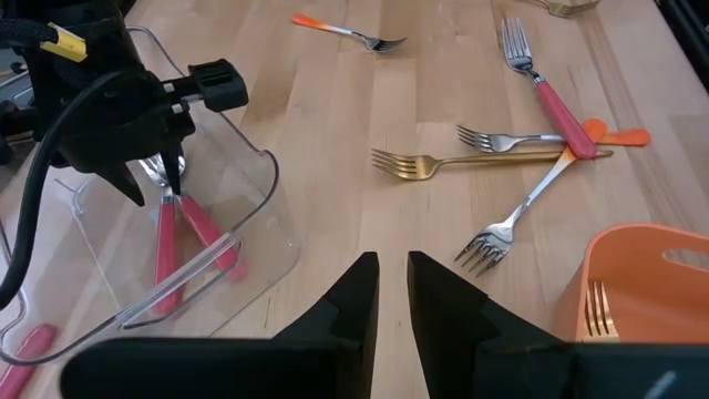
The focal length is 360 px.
You're trying to reach the gold fork seen at (410, 166). Move left or right? right
